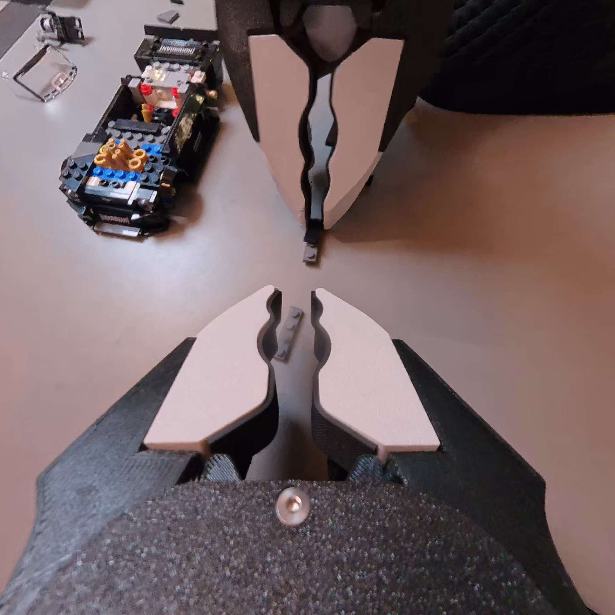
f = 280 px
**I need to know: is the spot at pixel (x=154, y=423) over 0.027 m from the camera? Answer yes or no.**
Yes

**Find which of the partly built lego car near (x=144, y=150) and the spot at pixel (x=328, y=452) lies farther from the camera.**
The partly built lego car near (x=144, y=150)

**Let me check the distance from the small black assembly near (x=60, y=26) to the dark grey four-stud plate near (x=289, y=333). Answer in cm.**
About 36.3 cm

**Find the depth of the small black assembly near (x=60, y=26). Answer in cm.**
About 25.9 cm

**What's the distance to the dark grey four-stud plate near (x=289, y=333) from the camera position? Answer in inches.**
About 6.5 in

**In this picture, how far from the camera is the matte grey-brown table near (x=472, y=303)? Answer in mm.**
About 172 mm

